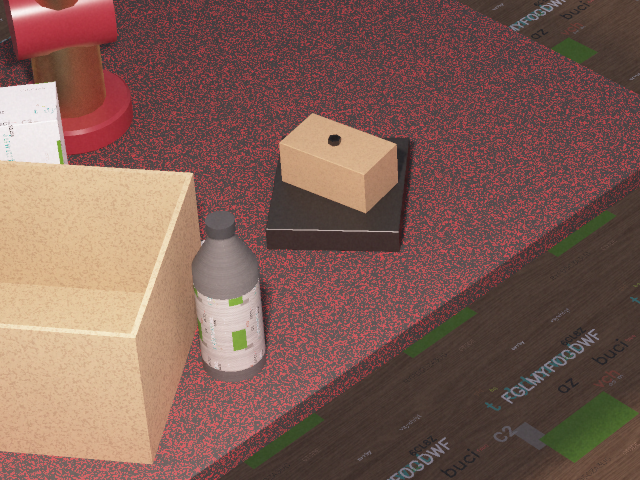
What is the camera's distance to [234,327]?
239.7 cm

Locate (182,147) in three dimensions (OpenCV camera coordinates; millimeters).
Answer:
(-162, -109, 2764)

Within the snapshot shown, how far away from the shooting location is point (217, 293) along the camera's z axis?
2.368 metres

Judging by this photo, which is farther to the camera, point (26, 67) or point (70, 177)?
point (26, 67)

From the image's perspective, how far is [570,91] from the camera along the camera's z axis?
2809mm

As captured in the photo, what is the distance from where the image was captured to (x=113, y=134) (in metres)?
2.768

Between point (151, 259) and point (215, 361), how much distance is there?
0.519ft

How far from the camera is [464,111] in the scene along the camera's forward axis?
2.789m

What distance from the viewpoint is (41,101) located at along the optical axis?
99.38 inches

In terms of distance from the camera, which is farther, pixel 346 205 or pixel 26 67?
pixel 26 67

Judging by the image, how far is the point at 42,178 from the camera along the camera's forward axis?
2.478 meters

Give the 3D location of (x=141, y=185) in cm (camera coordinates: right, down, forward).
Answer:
(-18.7, -5.7, 246.1)

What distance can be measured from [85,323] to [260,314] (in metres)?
0.219

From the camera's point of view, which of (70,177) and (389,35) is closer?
(70,177)

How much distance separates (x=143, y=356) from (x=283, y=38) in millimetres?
749

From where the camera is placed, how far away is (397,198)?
262.0 centimetres

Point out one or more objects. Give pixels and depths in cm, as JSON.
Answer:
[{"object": "box", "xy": [340, 166], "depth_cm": 258.2}]

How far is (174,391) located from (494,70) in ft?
2.178
